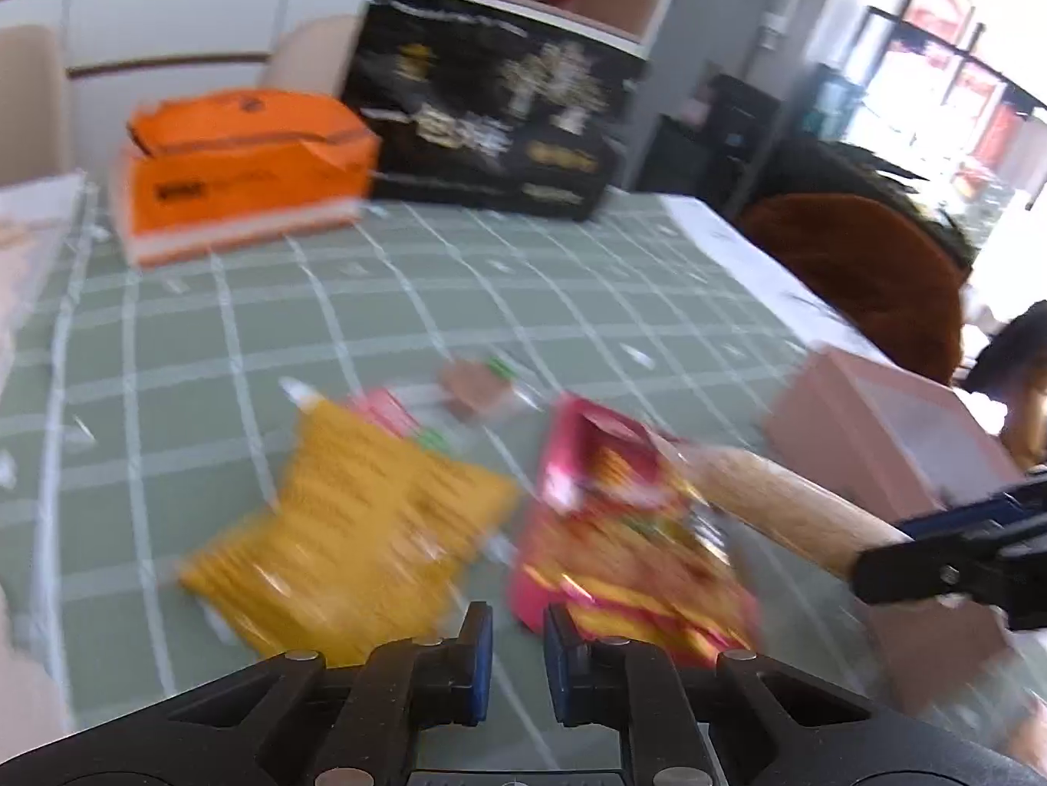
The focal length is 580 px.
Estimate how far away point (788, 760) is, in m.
0.060
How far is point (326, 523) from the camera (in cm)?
16.5
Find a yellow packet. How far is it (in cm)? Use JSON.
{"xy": [350, 539], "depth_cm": 16.5}
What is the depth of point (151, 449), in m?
0.189
